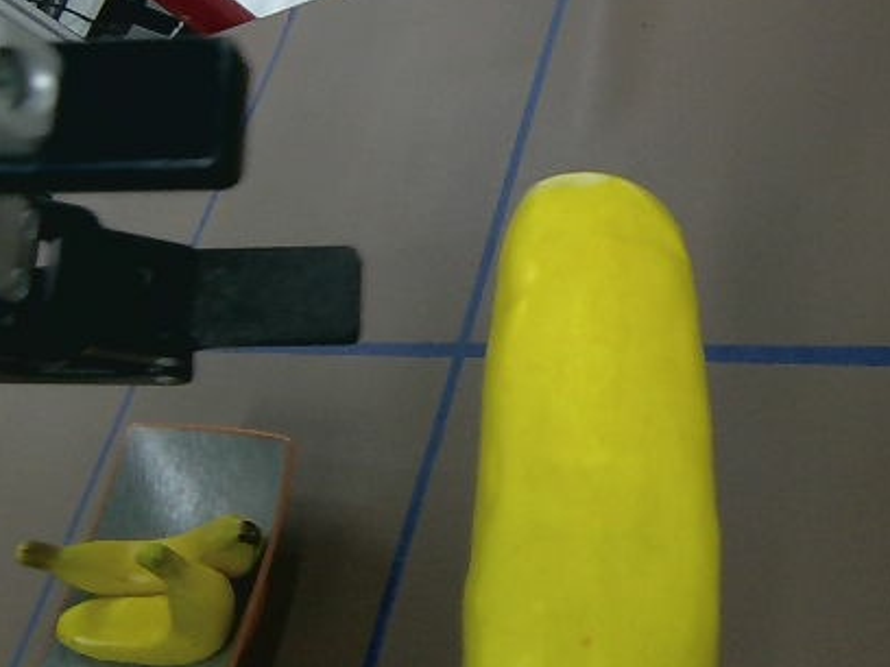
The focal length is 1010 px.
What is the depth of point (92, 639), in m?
0.665
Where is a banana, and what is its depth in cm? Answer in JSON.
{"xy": [592, 598], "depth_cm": 12.6}
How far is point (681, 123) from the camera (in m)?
0.645
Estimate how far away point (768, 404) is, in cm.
50.9
